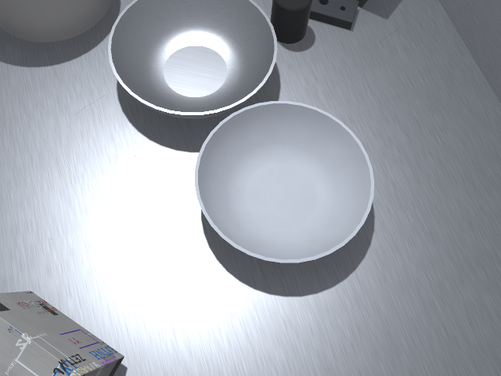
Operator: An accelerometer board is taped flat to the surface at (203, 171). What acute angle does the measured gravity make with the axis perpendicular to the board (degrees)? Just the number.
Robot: 62
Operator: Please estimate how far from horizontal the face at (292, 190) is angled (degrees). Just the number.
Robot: 0
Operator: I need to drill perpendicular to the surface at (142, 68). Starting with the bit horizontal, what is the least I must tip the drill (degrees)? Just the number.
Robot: 55
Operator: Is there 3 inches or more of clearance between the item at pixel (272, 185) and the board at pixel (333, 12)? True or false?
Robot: True.
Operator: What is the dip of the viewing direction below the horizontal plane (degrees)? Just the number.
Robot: 65
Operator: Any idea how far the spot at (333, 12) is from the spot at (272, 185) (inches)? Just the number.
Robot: 9
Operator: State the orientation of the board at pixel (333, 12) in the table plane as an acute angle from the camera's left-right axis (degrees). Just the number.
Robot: 18
